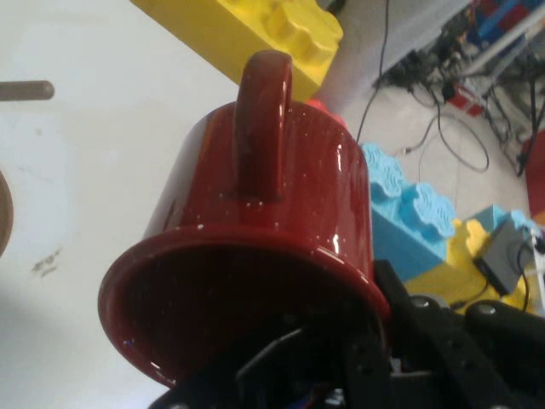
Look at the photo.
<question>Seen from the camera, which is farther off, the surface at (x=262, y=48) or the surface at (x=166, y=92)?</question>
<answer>the surface at (x=262, y=48)</answer>
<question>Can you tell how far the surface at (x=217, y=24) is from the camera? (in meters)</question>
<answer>0.845 m</answer>
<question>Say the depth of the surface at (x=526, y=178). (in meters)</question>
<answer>2.246 m</answer>
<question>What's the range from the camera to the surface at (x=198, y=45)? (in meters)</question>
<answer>0.878 m</answer>
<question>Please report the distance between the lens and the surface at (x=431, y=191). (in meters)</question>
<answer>1.112 m</answer>
